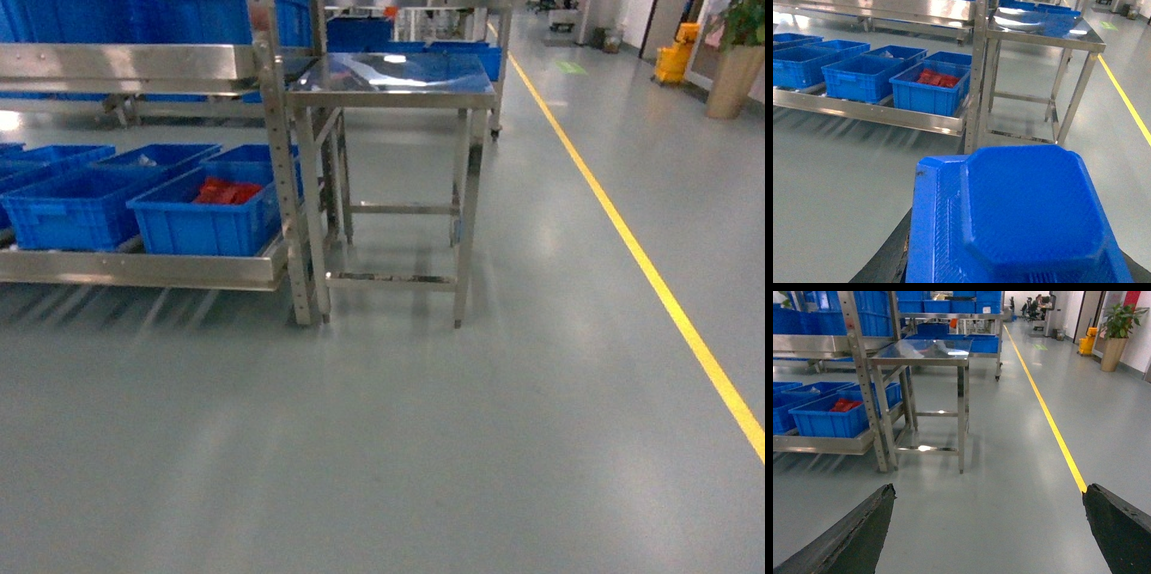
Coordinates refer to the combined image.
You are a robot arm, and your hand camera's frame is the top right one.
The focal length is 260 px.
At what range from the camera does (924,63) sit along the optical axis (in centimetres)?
170.5

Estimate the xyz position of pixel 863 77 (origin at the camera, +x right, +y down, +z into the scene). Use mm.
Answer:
(-516, -337, 1372)

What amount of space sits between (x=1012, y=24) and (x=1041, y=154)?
1.401 m

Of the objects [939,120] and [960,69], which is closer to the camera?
[939,120]

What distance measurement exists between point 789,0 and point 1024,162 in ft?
4.775

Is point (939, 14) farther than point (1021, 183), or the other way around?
point (939, 14)

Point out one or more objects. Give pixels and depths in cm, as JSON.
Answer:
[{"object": "bottom shelf", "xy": [888, 117], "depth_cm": 140.2}, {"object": "blue bin", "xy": [863, 78], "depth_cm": 137.2}]

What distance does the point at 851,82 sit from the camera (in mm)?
1403

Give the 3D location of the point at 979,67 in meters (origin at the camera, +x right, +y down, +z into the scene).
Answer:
(0.088, -0.361, 1.266)

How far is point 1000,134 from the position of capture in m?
1.536

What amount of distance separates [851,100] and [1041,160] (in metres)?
1.562

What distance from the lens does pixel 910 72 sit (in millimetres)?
1535

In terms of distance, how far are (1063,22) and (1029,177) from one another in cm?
164.0

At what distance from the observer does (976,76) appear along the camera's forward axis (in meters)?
1.294

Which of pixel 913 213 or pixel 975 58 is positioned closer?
pixel 913 213

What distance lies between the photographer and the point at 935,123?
4.465ft

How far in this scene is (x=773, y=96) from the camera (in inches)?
58.29

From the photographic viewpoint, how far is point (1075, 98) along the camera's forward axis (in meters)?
1.301
